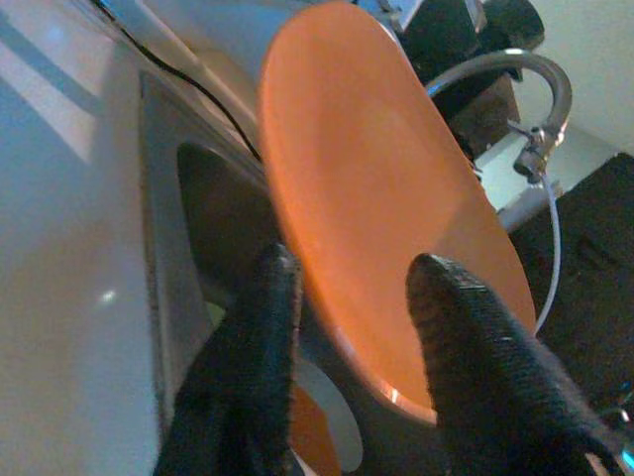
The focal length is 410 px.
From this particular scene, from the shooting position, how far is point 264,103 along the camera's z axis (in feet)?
0.512

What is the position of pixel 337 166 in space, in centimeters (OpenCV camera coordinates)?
(0.9, -3.8, 20.7)

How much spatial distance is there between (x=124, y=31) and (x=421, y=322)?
433 millimetres

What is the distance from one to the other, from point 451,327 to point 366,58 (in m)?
0.217

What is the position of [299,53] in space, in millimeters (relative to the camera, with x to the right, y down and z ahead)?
(-10, -90, 190)

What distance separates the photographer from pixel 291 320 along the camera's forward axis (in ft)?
0.246

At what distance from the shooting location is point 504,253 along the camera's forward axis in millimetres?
290

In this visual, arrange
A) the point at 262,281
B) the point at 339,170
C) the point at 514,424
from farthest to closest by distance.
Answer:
the point at 339,170 → the point at 262,281 → the point at 514,424

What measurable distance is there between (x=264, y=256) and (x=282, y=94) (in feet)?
0.333

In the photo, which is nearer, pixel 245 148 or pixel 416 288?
pixel 416 288

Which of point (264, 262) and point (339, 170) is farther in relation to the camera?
point (339, 170)

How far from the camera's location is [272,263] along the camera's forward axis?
0.090 m

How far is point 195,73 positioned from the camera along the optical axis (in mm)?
447

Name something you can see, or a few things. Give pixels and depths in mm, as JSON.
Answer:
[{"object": "faucet", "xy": [562, 91], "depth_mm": 399}]

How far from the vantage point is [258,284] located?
0.082m

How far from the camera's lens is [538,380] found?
60mm

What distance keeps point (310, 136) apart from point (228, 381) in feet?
0.484

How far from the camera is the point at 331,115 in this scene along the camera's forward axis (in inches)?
8.38
